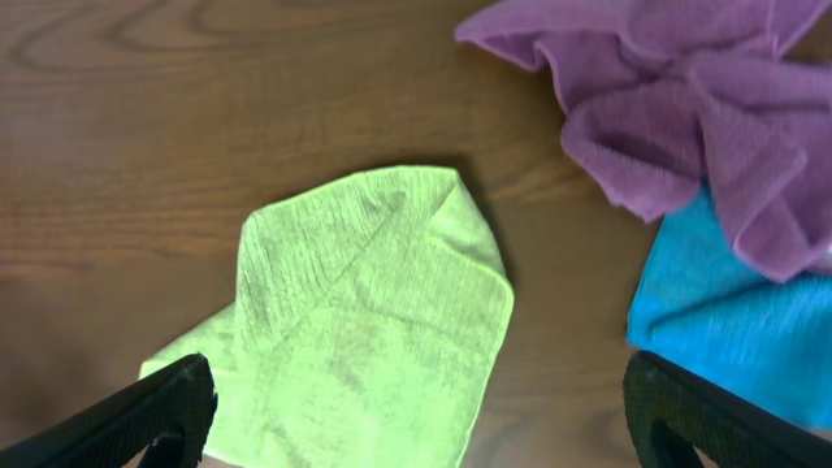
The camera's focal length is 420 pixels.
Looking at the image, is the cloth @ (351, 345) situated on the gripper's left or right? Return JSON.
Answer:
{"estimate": "left"}
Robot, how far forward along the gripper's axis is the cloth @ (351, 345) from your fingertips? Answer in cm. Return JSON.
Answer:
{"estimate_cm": 22.1}
